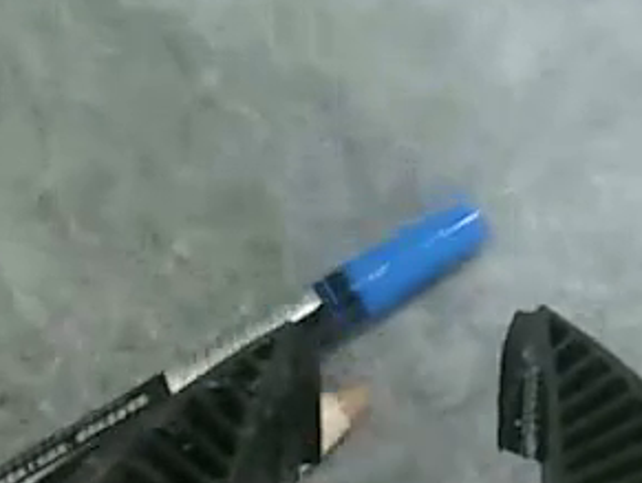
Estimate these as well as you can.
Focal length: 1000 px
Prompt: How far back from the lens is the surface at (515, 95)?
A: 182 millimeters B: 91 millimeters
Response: A

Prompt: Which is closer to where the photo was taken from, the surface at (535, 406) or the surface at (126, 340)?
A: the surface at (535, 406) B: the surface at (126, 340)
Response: A

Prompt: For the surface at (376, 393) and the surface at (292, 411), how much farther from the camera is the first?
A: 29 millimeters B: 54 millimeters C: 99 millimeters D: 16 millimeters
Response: B

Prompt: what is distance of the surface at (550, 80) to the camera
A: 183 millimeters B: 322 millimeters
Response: A

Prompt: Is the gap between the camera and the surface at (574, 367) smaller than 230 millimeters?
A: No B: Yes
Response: B

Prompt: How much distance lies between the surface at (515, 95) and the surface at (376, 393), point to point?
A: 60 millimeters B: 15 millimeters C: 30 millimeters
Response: A

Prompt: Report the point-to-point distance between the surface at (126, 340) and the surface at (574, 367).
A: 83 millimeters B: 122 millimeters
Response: A

